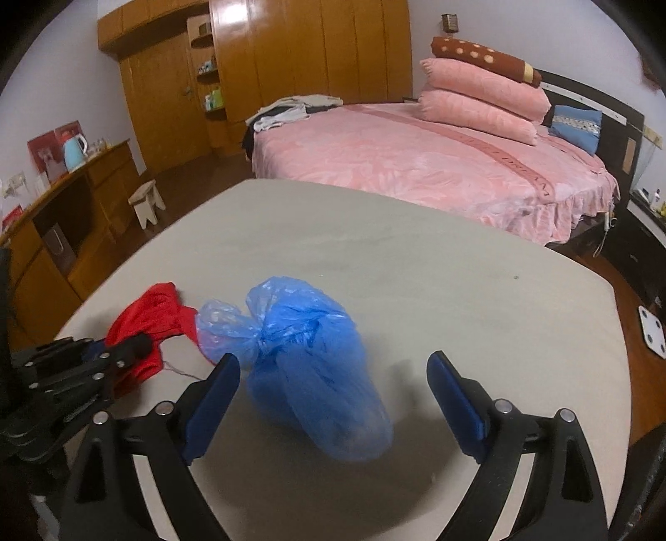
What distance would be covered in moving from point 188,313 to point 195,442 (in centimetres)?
13.4

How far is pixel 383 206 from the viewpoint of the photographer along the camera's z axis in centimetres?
28.7

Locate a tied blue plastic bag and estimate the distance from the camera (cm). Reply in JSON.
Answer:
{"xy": [308, 357], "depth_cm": 12.4}

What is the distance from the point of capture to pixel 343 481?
4.05 inches

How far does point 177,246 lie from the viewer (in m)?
0.271

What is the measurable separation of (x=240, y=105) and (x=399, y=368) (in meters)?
3.010

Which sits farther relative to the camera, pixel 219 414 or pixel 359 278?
pixel 359 278

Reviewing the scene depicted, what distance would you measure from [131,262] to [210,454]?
280 mm

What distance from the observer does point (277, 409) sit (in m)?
0.120

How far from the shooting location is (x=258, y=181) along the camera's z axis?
38.6 centimetres

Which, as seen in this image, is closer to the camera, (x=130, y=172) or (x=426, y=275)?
(x=426, y=275)

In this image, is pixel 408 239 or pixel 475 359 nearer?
pixel 475 359

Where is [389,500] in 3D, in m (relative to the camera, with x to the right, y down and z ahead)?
(0.028, 0.110, 0.093)

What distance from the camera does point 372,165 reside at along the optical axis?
51.0 centimetres

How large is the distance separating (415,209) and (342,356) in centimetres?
21.8

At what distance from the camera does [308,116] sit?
3.699 feet

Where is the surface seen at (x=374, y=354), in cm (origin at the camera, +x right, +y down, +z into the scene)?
(2.6, 4.5, 15.8)

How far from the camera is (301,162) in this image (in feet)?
1.804
